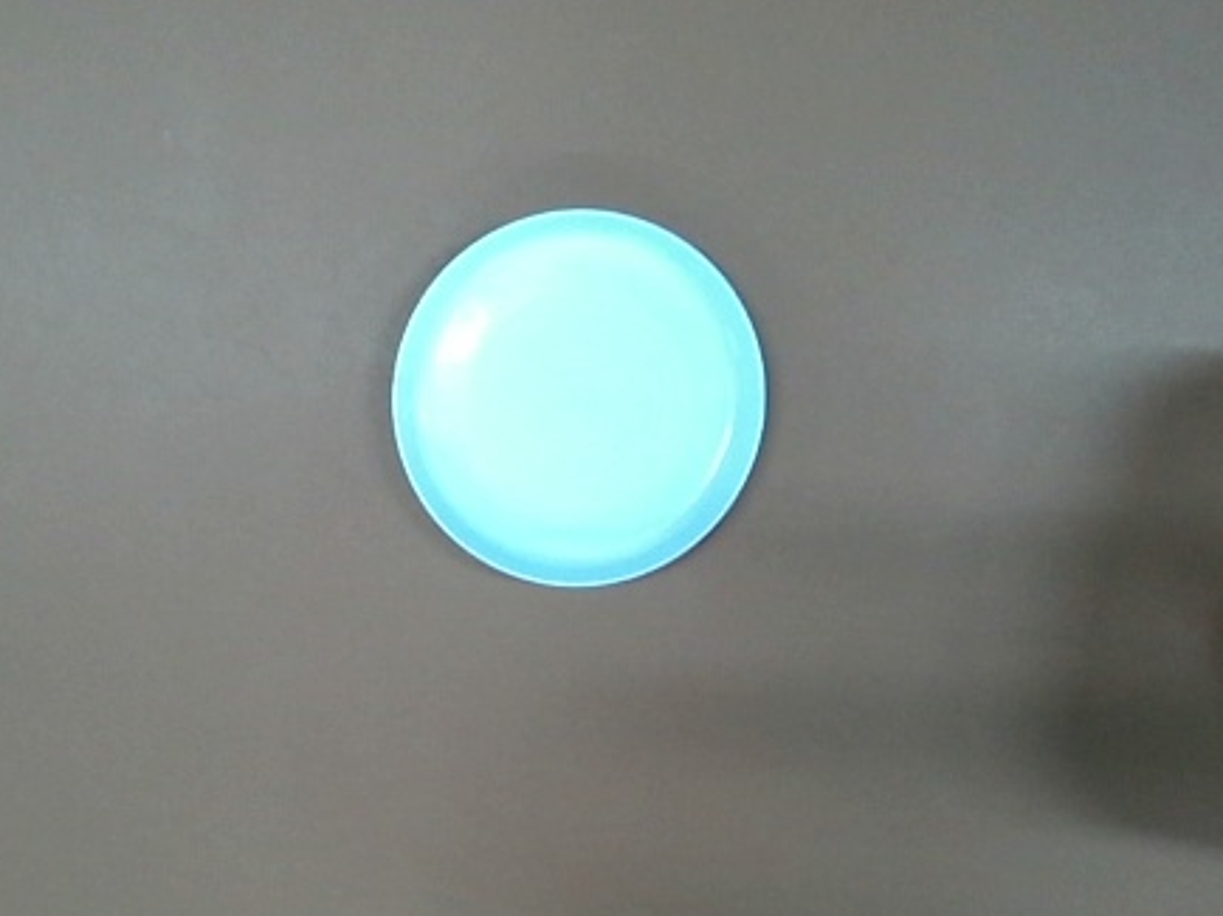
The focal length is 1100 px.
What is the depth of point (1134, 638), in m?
0.57
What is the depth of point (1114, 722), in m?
0.58
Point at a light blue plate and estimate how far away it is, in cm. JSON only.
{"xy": [576, 381], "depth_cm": 55.0}
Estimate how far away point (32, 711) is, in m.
0.61
